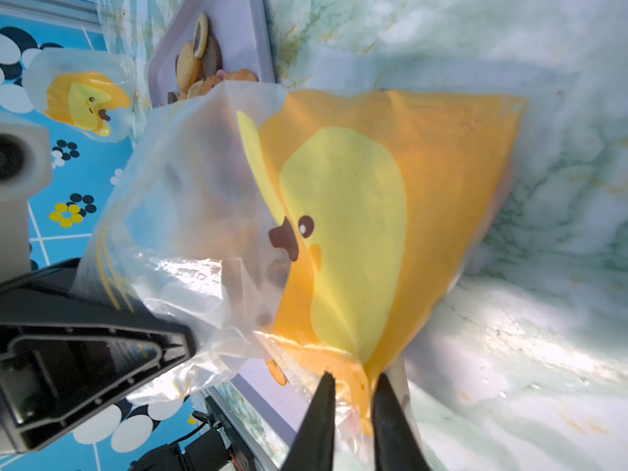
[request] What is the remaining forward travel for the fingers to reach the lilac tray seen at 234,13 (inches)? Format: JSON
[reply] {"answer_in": 6.6}
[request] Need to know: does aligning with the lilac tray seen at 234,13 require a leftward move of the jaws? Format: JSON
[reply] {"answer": true}
